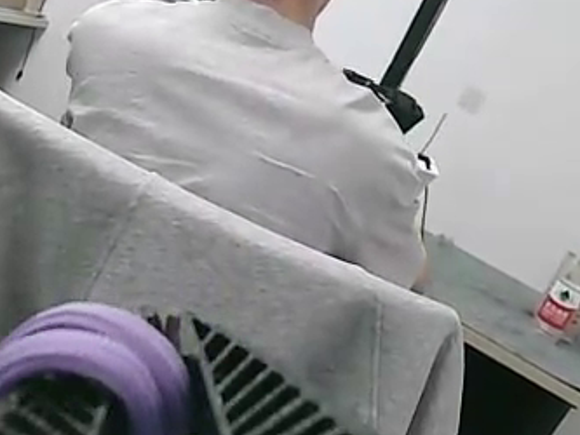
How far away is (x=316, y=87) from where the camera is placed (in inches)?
30.39

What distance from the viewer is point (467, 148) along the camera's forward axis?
2037mm

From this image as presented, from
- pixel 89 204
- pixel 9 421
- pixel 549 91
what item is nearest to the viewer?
pixel 9 421

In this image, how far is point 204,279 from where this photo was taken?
1.874ft

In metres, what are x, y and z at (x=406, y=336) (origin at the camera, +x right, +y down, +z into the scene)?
(0.090, 0.093, 0.619)

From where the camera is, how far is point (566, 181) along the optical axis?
6.418 feet

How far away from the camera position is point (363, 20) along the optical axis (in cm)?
212.6

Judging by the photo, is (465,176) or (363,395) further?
(465,176)

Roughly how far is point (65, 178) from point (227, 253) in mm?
129

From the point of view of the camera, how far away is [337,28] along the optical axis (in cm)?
215.9

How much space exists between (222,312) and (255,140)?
0.683ft

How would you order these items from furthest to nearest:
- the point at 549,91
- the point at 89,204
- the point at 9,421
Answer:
the point at 549,91 > the point at 89,204 > the point at 9,421

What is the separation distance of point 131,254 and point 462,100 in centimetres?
160.4

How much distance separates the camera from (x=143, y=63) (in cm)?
75.2

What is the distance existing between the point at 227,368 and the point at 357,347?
19.93 inches

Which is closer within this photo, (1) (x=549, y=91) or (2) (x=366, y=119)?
(2) (x=366, y=119)

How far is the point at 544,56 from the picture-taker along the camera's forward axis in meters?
1.96

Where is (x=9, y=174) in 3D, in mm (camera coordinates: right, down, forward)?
(-204, -31, 561)

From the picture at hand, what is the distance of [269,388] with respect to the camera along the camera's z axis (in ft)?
0.35

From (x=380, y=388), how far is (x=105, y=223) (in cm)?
24.8

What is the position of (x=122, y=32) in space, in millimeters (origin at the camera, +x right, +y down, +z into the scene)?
(-167, -185, 771)

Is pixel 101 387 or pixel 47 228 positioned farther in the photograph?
pixel 47 228

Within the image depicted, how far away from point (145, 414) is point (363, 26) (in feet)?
6.89
